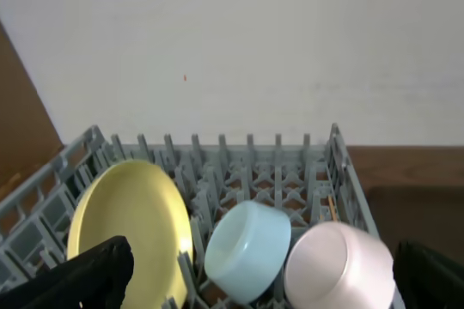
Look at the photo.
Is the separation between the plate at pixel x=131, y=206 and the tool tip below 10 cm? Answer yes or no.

No

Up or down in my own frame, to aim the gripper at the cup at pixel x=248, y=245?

Down

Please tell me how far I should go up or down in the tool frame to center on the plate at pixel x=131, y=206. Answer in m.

Down: 0.120 m

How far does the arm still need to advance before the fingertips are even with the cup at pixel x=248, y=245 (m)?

Approx. 0.142 m

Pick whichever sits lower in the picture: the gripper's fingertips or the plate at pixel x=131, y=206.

The gripper's fingertips

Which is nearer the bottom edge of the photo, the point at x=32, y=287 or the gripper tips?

The point at x=32, y=287

